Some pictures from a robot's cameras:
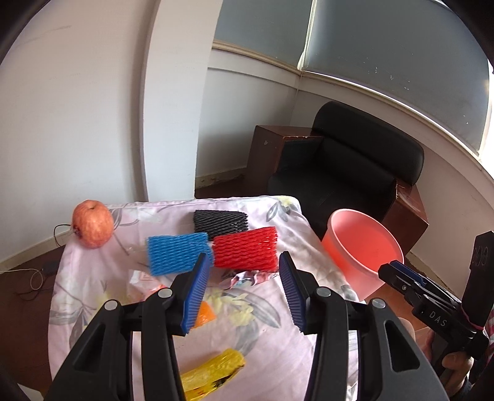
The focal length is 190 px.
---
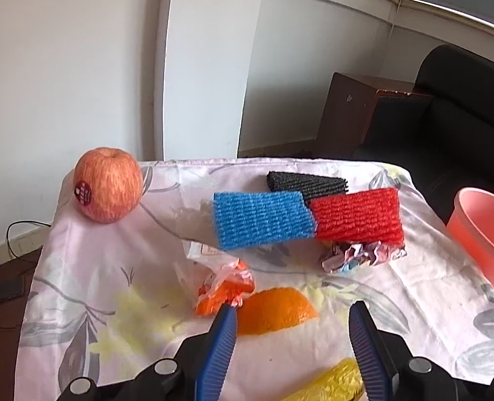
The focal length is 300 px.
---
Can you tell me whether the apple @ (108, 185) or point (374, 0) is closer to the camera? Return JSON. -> {"answer": "apple @ (108, 185)"}
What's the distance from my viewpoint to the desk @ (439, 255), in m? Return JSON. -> {"answer_m": 0.320}
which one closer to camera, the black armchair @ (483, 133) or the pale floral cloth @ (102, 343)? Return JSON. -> {"answer": "pale floral cloth"}
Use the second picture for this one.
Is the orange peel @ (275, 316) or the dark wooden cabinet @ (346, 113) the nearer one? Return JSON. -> {"answer": "orange peel"}
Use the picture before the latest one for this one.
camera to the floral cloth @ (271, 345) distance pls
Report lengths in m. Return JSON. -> {"answer_m": 0.205}
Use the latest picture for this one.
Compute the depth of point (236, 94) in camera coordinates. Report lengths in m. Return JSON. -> {"answer_m": 0.918}
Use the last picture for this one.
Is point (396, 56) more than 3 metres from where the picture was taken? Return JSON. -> {"answer": false}
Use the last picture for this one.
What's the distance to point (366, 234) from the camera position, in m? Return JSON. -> {"answer_m": 0.260}
